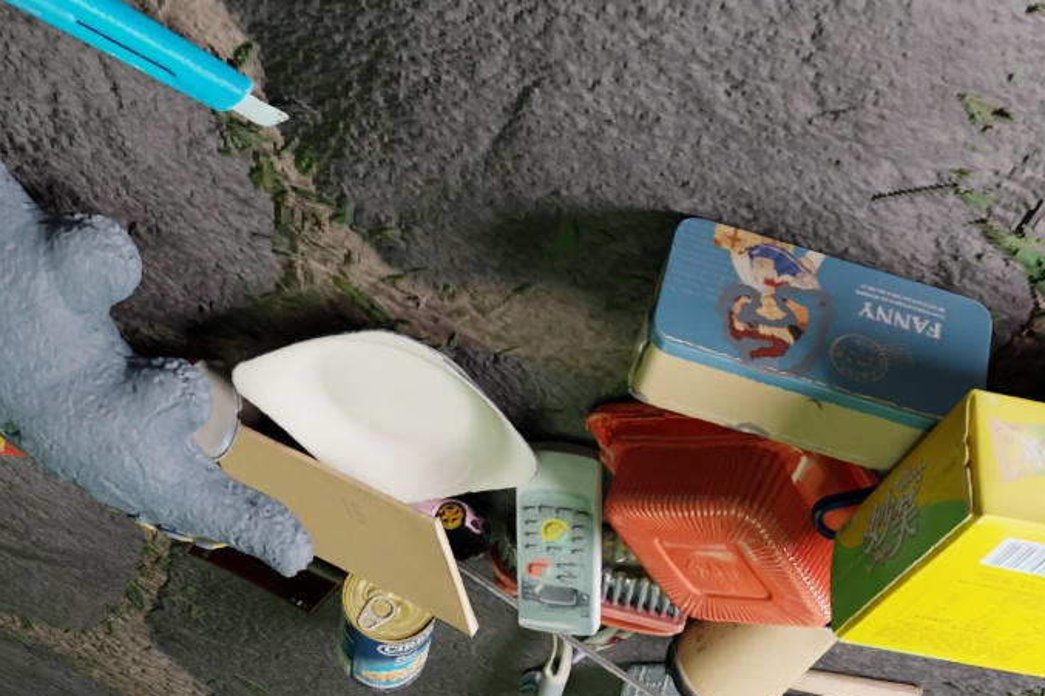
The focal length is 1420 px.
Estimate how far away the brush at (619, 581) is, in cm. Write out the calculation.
Opposite edges: (487, 548), (686, 620)
Real size across the view ~ 14.8 cm
Size in pixels = sqrt((686 - 487)**2 + (620 - 548)**2) = 212 px
Distance = focal length * real size / size in pixels = 1420 * 14.8 / 212 = 99.1 cm
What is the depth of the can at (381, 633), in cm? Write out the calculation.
Opposite edges: (370, 582), (370, 689)
Real size across the view ~ 8.5 cm
Size in pixels = 689 - 582 = 107 px
Distance = focal length * real size / size in pixels = 1420 * 8.5 / 107 = 112.8 cm
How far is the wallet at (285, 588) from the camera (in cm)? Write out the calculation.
Opposite edges: (190, 544), (317, 607)
Real size across the view ~ 11.5 cm
Size in pixels = sqrt((317 - 190)**2 + (607 - 544)**2) = 142 px
Distance = focal length * real size / size in pixels = 1420 * 11.5 / 142 = 115.0 cm
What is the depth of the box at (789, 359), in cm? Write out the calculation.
Opposite edges: (658, 290), (985, 384)
Real size across the view ~ 17.2 cm
Size in pixels = sqrt((985 - 658)**2 + (384 - 290)**2) = 340 px
Distance = focal length * real size / size in pixels = 1420 * 17.2 / 340 = 71.8 cm
